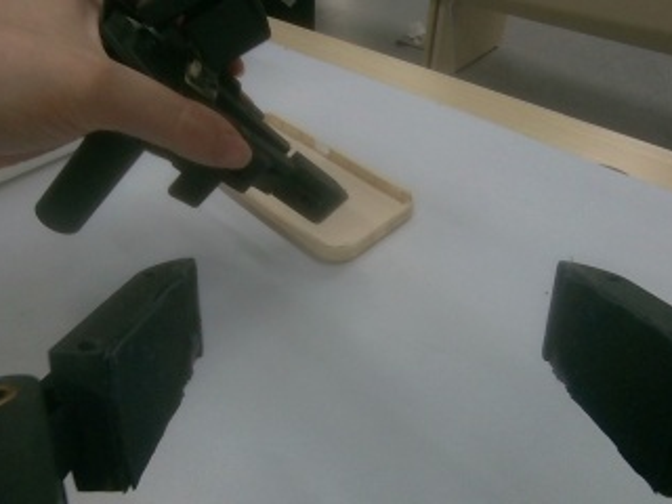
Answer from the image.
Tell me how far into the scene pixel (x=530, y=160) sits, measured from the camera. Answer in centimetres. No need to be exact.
Its depth is about 36 cm.
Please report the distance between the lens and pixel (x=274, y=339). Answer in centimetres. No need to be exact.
Maybe 24 cm.
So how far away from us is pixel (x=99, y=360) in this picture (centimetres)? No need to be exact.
That's 6 cm.
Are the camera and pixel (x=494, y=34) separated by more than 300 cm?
no
